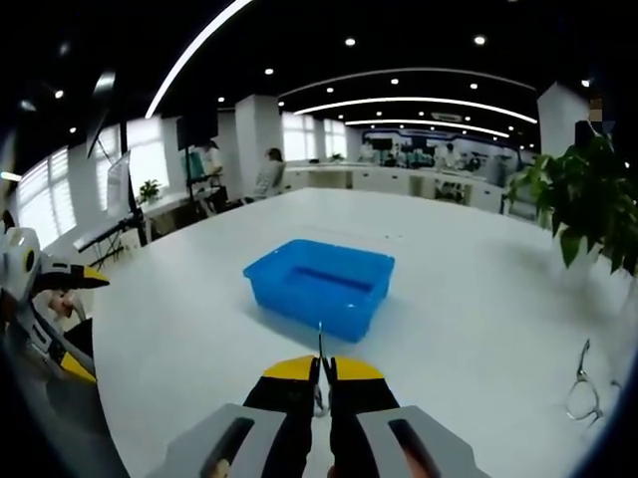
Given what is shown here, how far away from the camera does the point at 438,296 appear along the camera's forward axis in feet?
0.885

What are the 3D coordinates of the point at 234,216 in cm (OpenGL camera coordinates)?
(-32.8, 14.2, -73.5)

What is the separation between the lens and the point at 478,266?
0.329m

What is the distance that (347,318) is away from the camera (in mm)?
203

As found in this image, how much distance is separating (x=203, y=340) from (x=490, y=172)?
11.222 feet

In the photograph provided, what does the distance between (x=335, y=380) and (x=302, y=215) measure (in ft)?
2.019

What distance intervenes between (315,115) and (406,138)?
2.728 meters

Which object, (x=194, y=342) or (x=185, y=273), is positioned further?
(x=185, y=273)

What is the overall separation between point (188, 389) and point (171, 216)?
289.9 centimetres

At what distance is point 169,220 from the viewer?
2.311 m

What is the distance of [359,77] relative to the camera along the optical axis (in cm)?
298.1

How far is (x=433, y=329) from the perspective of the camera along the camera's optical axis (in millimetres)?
217

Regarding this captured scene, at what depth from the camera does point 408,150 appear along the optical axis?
4745 mm

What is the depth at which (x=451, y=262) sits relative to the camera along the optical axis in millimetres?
351

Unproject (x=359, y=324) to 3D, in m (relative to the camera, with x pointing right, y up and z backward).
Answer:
(0.037, -0.069, -0.198)

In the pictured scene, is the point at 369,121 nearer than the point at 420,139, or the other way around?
the point at 420,139

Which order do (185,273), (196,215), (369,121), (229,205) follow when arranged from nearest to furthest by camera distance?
1. (185,273)
2. (196,215)
3. (229,205)
4. (369,121)

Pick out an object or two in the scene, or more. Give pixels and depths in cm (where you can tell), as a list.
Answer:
- container [319, 284]: 31.5 cm
- tweezers [319, 347]
- plant [588, 199]
